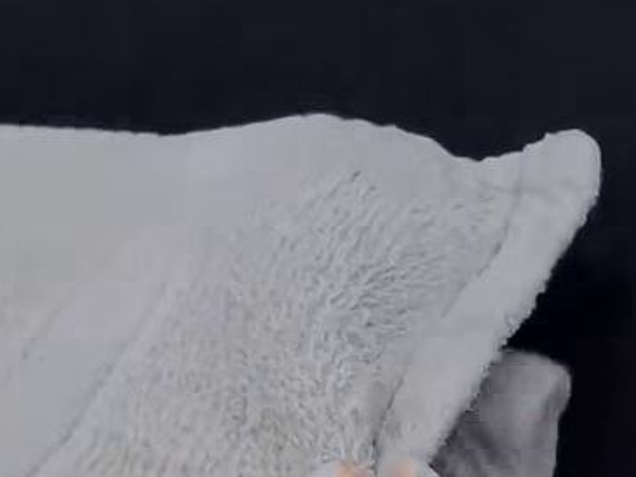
Q: quick q: the towel near <251, 293> under 20 inches from the cam? (Y/N)
A: Y
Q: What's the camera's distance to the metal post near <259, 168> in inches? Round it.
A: I'd need a view that shows the metal post, and this one doesn't.
